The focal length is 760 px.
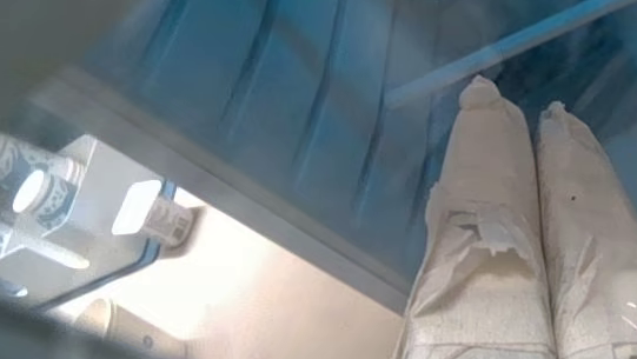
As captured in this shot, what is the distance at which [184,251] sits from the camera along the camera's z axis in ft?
3.10

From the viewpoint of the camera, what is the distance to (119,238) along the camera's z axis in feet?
3.17

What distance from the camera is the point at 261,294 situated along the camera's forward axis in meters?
0.79

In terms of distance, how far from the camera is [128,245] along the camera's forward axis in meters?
0.97

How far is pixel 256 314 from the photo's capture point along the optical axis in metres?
0.78

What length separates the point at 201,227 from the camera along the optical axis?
942 millimetres

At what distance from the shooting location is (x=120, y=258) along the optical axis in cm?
98.1

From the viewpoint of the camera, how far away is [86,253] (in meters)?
0.95

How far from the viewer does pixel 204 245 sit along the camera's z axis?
3.027 feet
